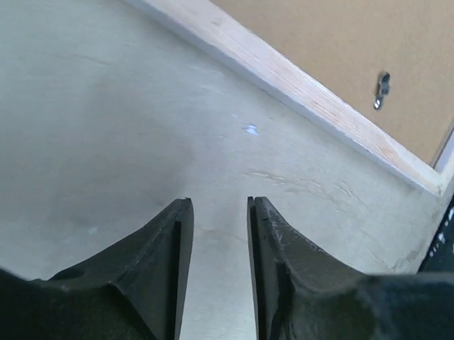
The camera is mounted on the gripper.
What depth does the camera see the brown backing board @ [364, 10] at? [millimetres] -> 189
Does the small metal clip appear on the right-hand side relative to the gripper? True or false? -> True.
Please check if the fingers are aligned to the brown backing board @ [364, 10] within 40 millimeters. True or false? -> False.
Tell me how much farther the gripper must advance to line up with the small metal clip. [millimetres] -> 90
